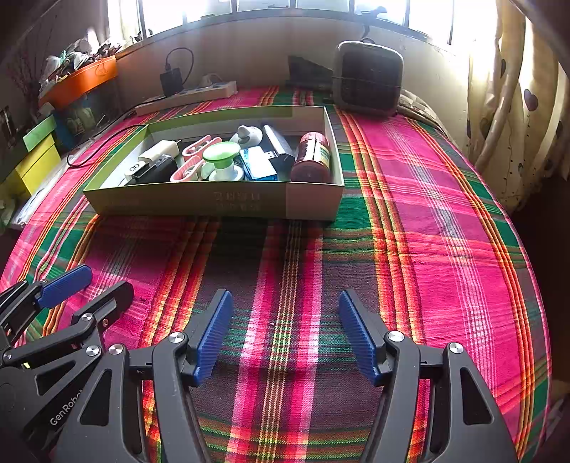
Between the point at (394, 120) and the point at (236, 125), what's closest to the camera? the point at (236, 125)
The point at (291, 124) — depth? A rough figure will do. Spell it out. nine inches
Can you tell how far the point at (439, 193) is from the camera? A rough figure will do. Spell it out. seven inches
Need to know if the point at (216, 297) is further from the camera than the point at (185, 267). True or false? false
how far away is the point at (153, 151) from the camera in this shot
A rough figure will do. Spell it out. eight inches
